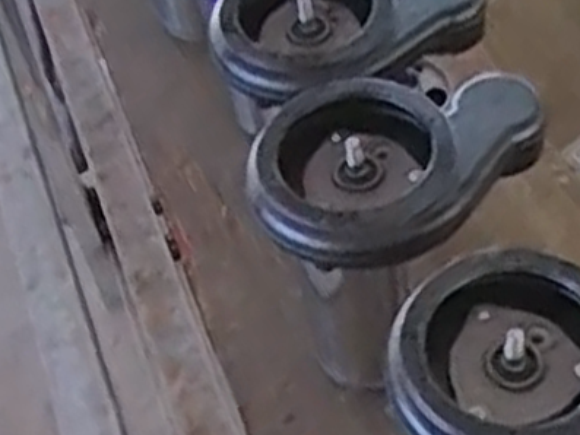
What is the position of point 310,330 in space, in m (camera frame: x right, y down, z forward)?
(0.014, 0.077, 0.754)

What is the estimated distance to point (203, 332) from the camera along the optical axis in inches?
29.82

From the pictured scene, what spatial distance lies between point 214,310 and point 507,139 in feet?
0.91

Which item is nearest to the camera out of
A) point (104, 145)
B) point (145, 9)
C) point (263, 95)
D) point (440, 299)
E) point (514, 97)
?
point (440, 299)

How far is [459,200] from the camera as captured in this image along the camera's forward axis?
1.928 feet

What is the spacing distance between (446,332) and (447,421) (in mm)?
57

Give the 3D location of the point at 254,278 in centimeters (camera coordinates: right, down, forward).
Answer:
(-2.5, 4.3, 79.7)

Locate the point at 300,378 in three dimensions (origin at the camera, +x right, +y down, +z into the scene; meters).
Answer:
(0.007, 0.107, 0.737)

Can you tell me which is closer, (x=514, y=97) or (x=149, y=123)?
(x=514, y=97)

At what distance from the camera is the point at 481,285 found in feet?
1.79

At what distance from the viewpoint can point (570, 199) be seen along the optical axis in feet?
2.67

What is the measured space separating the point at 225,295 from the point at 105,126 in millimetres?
187

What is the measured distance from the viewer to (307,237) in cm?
58.4

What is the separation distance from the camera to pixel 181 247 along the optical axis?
838mm

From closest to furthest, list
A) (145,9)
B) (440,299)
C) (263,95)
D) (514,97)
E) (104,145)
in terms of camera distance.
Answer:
(440,299)
(514,97)
(263,95)
(104,145)
(145,9)

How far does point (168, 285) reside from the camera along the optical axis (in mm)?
776

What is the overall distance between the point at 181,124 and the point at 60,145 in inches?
25.57

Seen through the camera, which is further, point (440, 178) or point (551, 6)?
point (551, 6)

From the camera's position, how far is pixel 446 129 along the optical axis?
24.02 inches

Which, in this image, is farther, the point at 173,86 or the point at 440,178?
the point at 173,86

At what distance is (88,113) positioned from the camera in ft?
3.00

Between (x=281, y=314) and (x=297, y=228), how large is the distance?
0.19m

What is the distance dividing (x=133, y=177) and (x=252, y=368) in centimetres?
18.1
